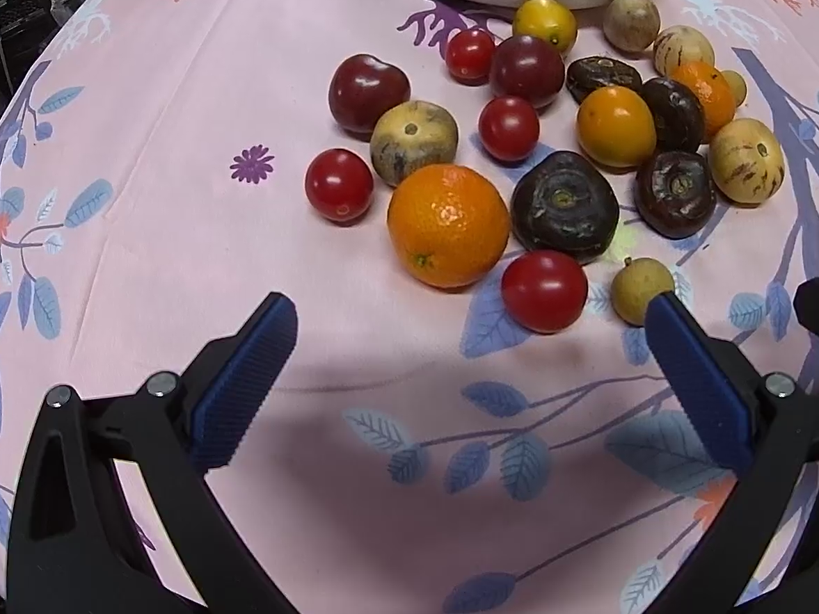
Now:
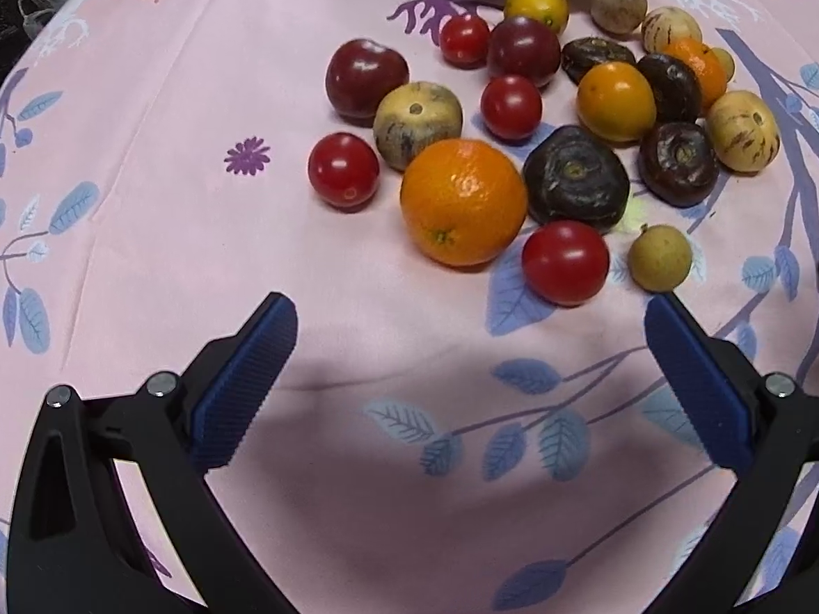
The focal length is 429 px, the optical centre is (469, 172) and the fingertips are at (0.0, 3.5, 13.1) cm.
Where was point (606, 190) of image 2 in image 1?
[592, 221]
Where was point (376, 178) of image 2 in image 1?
[370, 194]
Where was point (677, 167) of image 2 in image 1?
[671, 198]
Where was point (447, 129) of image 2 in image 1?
[440, 151]
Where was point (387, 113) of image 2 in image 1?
[383, 132]
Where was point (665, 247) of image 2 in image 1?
[645, 284]
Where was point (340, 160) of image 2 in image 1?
[334, 177]
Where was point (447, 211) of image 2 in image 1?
[427, 238]
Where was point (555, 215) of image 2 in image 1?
[539, 243]
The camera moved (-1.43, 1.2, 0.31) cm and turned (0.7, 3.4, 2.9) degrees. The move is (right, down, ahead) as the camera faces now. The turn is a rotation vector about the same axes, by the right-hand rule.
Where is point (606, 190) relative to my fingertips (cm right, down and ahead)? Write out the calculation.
Same point in image 1: (592, 221)
Lens distortion: small
Without the rotation = (592, 221) rotated by (-0.7, -3.4, -2.9) degrees = (567, 220)
Parallax in x = 567 − 606 = -39 px
Pixels from centre = 567 − 469 = 98 px
Depth = (focal length × move right − pixels from centre × move ahead) / parallax = (429 × (-1.43) − 98 × 0.31) / (-39) = (-613.47 − 30.38) / (-39) = -643.85 / (-39) = 16.5 cm
Right of the camera ≈ 5.5 cm
Down from the camera ≈ 0.7 cm
From the fingertips = (right, down, depth) − fingertips = (5.5, 0.7, 16.5) − (0.0, 3.5, 13.1) = (5.5, -2.8, 3.4) cm
Is that point where the fingertips would close? no
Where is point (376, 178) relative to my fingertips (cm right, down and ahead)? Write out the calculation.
Same point in image 1: (370, 194)
Lens distortion: small
Without the rotation = (370, 194) rotated by (-0.7, -3.4, -2.9) degrees = (344, 205)
Parallax in x = 344 − 376 = -32 px
Pixels from centre = 344 − 469 = -125 px
Depth = (focal length × move right − pixels from centre × move ahead) / parallax = (429 × (-1.43) − (-125) × 0.31) / (-32) = (-613.47 − (-38.75)) / (-32) = -574.72 / (-32) = 18.0 cm
Right of the camera = (x − centre x) × depth / focal length = (376 − 469) × 18.0 / 429 = -3.9 cm
Down from the camera = (y − centre y) × depth / focal length = (178 − 172) × 18.0 / 429 = 0.3 cm
From the fingertips = (right, down, depth) − fingertips = (-3.9, 0.3, 18.0) − (0.0, 3.5, 13.1) = (-3.9, -3.2, 4.9) cm
Is that point where the fingertips would close? no
